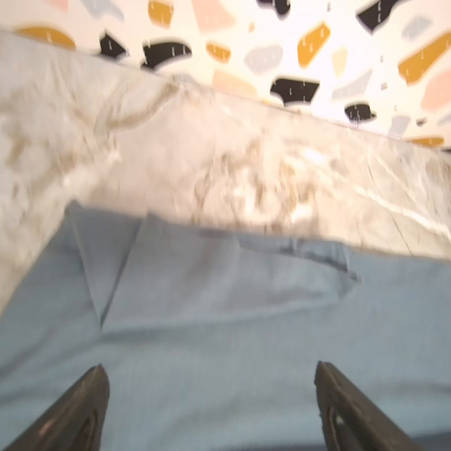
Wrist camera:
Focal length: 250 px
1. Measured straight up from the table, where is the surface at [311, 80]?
1.9 cm
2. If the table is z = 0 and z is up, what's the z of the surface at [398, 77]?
4.9 cm
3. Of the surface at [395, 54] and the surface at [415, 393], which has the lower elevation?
the surface at [415, 393]
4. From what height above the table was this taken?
20.4 cm
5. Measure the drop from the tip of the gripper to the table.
10.4 cm
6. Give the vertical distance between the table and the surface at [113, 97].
0.0 cm
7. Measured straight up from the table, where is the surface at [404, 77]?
5.1 cm
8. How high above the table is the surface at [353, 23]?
7.7 cm
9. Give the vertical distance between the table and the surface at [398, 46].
7.4 cm
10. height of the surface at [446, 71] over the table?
6.9 cm
